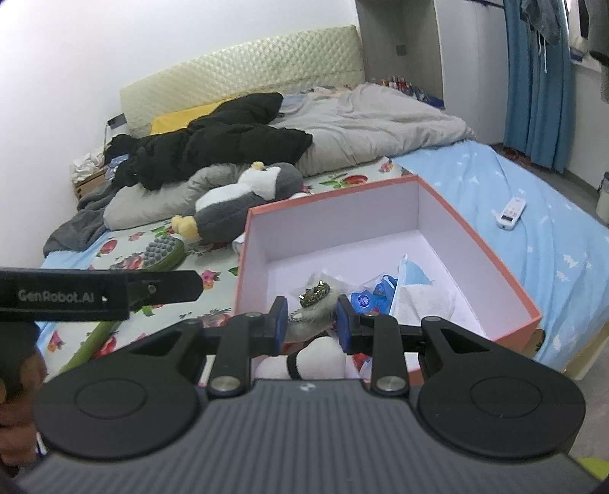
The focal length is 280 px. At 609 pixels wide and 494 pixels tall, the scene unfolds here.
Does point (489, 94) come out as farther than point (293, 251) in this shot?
Yes

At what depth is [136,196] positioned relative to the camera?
2.768 feet

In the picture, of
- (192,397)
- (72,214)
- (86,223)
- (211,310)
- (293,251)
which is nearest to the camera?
(192,397)

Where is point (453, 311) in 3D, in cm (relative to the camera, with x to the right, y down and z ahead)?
(21.0, 11.3, 36.4)

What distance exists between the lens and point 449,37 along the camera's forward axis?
1.401m

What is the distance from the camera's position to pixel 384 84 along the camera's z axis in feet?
6.155

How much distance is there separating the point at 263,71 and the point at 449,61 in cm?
131.6

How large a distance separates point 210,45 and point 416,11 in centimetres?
152.2

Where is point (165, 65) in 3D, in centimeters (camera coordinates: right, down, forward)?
(-107.4, -126.4, 162.9)

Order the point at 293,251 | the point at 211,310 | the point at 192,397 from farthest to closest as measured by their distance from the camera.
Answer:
the point at 293,251 > the point at 211,310 > the point at 192,397

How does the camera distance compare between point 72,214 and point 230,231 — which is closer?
point 230,231

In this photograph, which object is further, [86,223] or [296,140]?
[86,223]

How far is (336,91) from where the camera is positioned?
126.9cm

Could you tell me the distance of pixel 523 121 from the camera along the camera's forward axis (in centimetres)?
169.9

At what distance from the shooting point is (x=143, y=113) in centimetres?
170.5

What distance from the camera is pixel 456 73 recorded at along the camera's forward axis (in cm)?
156.7

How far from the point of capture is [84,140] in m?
1.542

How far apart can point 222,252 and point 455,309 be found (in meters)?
0.476

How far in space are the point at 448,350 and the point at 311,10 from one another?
90.41 inches

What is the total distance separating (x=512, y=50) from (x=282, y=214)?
2.391 meters

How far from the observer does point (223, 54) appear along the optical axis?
164.4cm

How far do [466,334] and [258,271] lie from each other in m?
0.395

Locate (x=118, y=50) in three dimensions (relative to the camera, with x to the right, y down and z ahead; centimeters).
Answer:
(-146.3, -141.0, 143.4)
